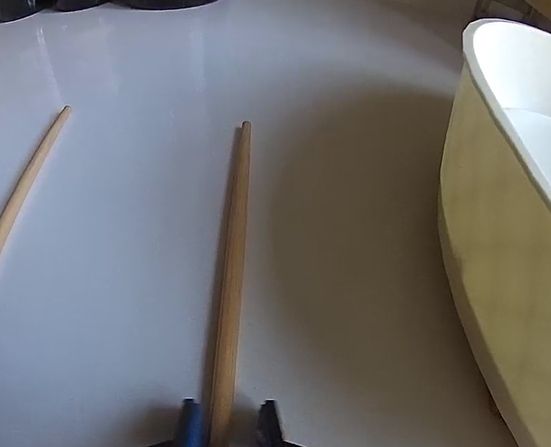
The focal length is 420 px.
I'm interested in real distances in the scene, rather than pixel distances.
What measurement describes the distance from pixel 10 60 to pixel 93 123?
0.146 m

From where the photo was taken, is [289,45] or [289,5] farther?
[289,5]

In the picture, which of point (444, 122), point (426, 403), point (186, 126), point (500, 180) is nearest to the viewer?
point (500, 180)

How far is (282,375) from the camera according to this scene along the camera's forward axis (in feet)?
0.422

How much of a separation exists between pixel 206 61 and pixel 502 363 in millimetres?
237

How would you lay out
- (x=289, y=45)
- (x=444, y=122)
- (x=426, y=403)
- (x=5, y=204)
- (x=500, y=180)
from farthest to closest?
(x=289, y=45) → (x=444, y=122) → (x=5, y=204) → (x=426, y=403) → (x=500, y=180)

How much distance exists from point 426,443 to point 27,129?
24.4 cm

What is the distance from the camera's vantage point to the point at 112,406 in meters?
0.115

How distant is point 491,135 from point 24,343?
16.5 cm

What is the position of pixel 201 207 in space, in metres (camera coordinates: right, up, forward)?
(-0.030, 0.007, 0.172)

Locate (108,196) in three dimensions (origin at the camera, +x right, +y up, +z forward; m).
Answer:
(-0.072, 0.014, 0.172)

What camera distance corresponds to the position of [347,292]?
0.153 m

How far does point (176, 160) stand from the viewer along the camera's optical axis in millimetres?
191

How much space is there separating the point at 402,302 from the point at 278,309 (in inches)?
1.94

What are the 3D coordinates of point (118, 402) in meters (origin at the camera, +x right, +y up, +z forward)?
(-0.049, -0.055, 0.116)

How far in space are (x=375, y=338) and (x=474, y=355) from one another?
0.042m

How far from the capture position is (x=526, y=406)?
101 millimetres

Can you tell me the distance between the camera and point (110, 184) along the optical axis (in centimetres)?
17.7

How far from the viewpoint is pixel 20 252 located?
0.149 meters

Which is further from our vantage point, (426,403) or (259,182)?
(259,182)

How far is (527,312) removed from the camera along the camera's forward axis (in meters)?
0.097

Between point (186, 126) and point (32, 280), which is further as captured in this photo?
point (186, 126)

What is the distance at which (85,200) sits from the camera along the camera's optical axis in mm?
170
